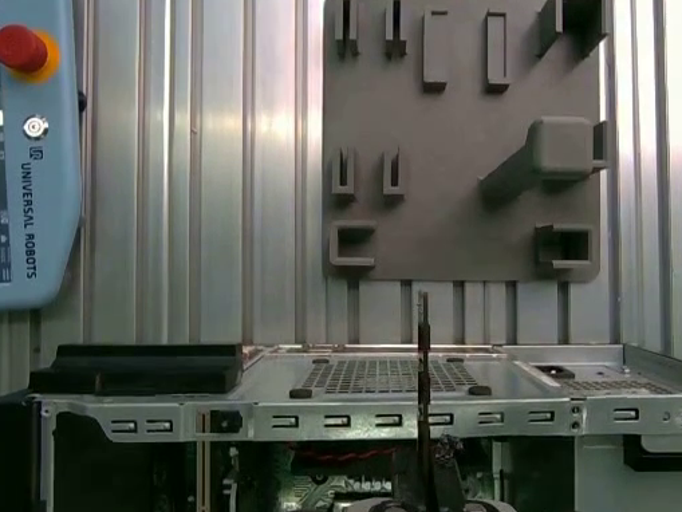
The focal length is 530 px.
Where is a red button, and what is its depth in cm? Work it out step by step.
Position in the image: (18, 47)
Edge pixels: (11, 68), (30, 30)
Size in the image = sqrt((30 - 11)**2 + (68 - 30)**2) = 42 px
Real size ~ 2.8 cm
Distance from the camera = focal length * real size / size in the image = 530 * 2.8 / 42 = 35.3 cm
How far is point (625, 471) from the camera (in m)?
0.243
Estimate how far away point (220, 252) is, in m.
0.395
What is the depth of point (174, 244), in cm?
39.4
